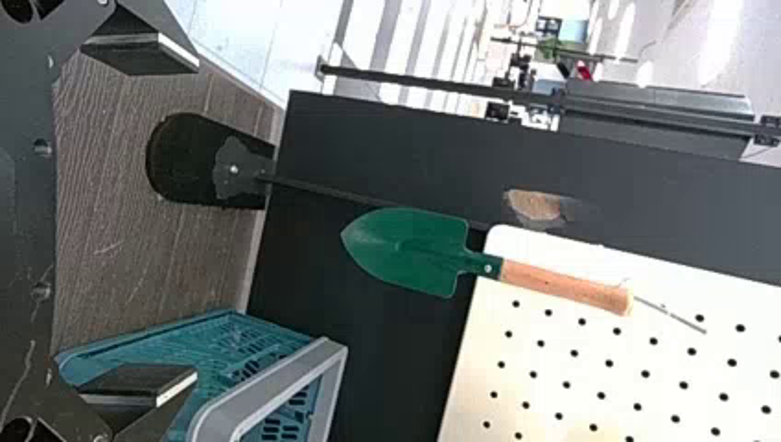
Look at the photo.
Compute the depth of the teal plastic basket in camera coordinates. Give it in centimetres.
36.8 centimetres
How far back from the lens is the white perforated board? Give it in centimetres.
36.4 centimetres
